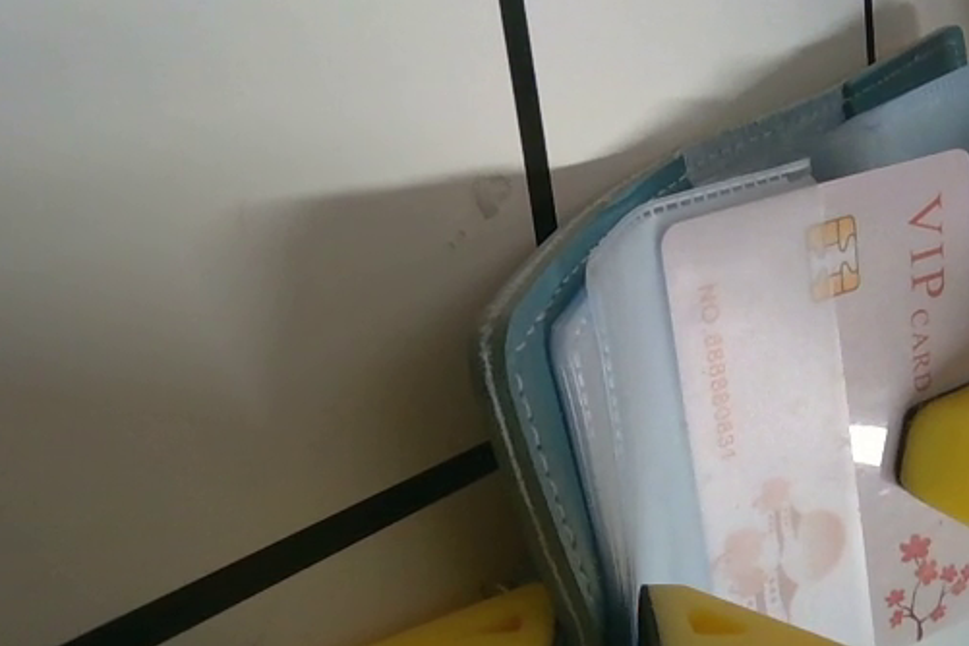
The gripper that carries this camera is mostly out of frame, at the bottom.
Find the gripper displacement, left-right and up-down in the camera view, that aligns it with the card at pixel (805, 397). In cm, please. right 3.0; up 1.3
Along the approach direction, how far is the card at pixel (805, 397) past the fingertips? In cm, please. 3.1
